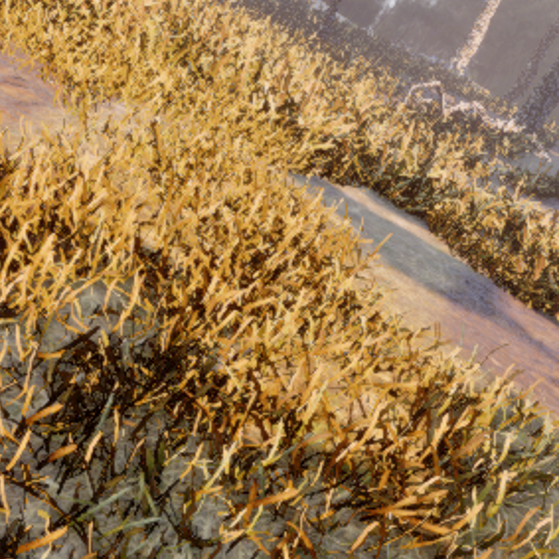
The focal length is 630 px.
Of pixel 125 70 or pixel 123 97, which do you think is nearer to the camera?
pixel 123 97

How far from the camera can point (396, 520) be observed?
383cm

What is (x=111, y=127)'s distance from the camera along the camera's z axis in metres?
6.99

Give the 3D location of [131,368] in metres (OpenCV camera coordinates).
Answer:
(-0.89, 0.52, 3.62)

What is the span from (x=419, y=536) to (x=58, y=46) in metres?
7.61

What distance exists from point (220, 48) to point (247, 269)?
30.7 ft

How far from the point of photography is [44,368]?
370cm

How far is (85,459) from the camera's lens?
3.05m

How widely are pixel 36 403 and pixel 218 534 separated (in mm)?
1256

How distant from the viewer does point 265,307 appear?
15.4ft

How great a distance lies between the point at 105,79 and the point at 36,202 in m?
4.31

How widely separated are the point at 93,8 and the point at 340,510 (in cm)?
1053

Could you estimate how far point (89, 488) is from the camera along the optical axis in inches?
125

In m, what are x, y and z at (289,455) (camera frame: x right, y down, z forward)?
(0.03, 1.06, 3.86)

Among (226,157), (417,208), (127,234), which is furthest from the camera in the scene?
(417,208)

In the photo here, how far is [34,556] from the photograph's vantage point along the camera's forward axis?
9.18 ft

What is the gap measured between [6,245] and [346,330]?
2.85m

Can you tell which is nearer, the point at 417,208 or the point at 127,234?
the point at 127,234

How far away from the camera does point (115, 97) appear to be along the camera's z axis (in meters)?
8.36

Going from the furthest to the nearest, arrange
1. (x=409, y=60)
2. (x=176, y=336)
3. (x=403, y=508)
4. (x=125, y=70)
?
(x=409, y=60), (x=125, y=70), (x=176, y=336), (x=403, y=508)

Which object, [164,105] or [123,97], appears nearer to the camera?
[123,97]

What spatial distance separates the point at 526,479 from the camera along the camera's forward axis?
4.54 meters

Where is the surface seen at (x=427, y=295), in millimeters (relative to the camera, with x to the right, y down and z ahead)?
(1656, 186, 7862)
